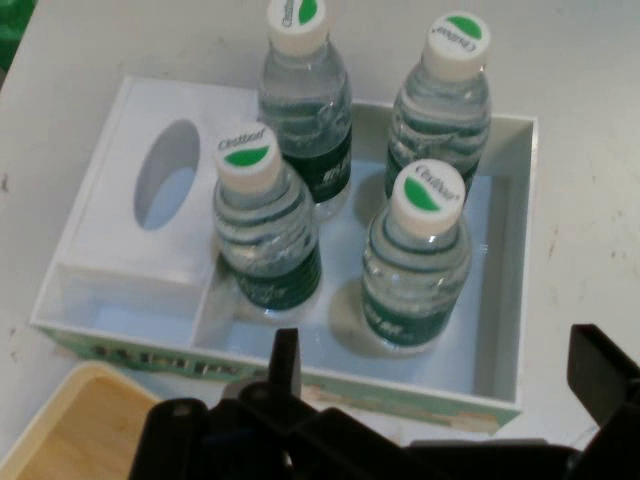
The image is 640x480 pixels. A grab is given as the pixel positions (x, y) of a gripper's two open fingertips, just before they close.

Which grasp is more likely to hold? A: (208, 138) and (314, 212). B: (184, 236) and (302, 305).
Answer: A

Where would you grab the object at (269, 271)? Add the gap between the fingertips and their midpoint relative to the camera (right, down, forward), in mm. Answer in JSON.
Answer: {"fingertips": [[207, 230], [305, 143]], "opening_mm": 71, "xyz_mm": [-33, -28, 315]}

